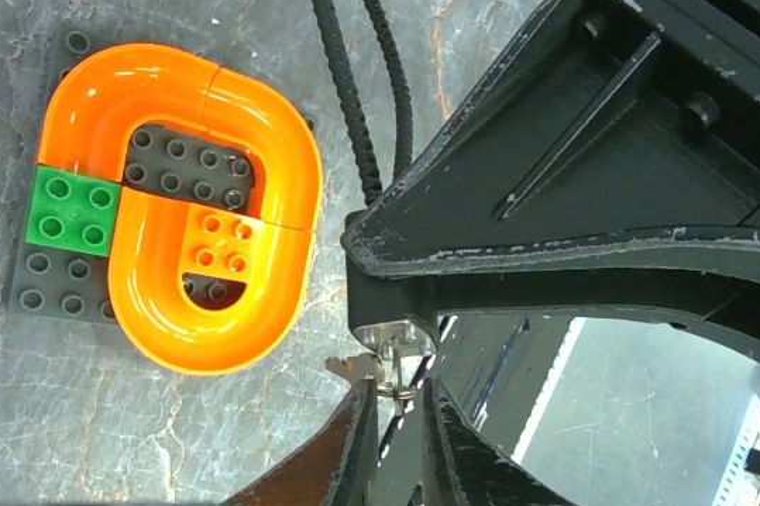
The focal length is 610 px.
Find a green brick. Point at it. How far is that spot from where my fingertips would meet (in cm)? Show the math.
Where the fingertips would meet: at (398, 389), depth ≈ 14.9 cm
Green brick: at (74, 199), depth ≈ 24.9 cm
Forward = object depth - fingertip depth = 24.9 - 14.9 = 10.0 cm
Right of the fingertips ≈ -13.4 cm
Down from the fingertips ≈ -6.5 cm
Straight-line distance = sqrt(forward^2 + right^2 + down^2) = sqrt(10.0^2 + (-13.4)^2 + (-6.5)^2) = 17.9 cm
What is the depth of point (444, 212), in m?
0.14
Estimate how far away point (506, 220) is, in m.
0.14
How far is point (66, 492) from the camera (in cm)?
28.9
